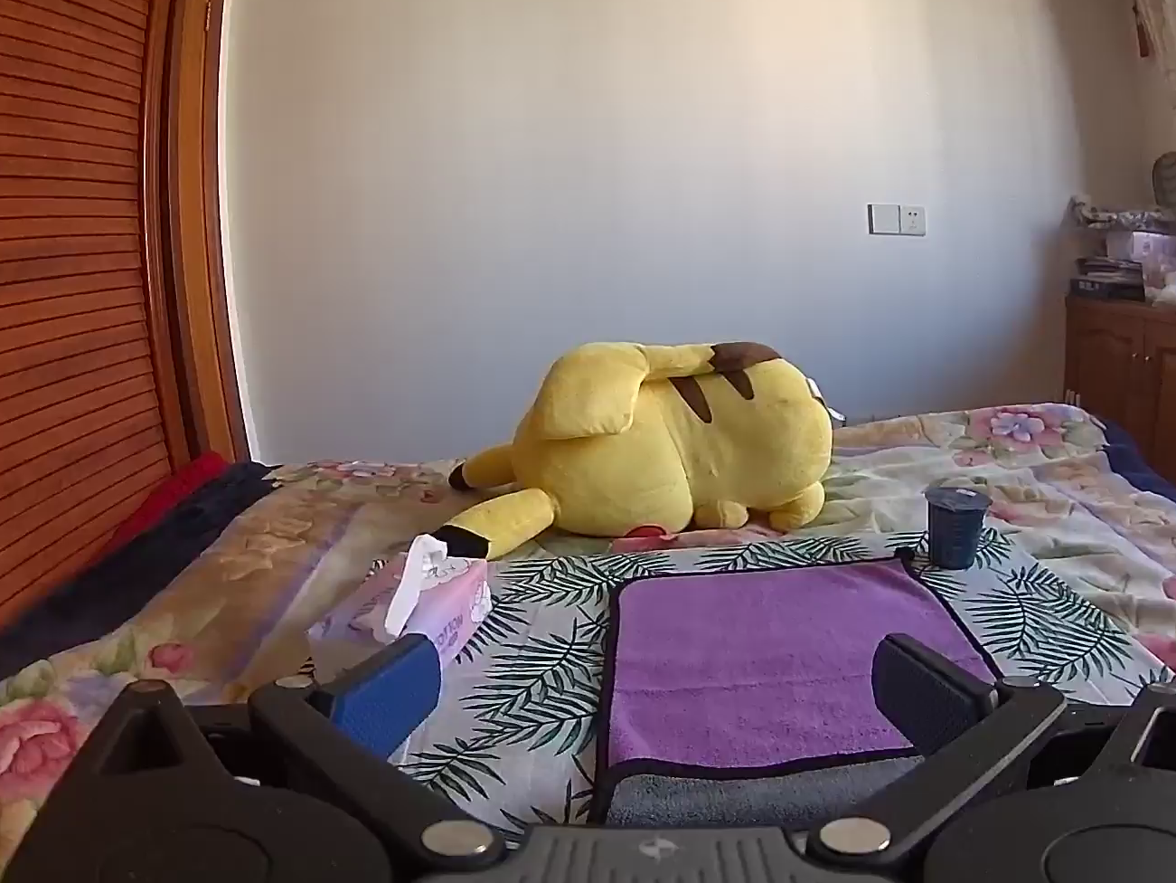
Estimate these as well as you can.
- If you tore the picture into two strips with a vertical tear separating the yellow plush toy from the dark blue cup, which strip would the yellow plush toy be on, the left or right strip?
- Left
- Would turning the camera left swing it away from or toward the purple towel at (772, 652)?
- Away from
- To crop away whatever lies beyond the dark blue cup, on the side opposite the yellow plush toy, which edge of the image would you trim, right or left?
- Right
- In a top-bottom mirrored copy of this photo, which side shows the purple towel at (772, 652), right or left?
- Right
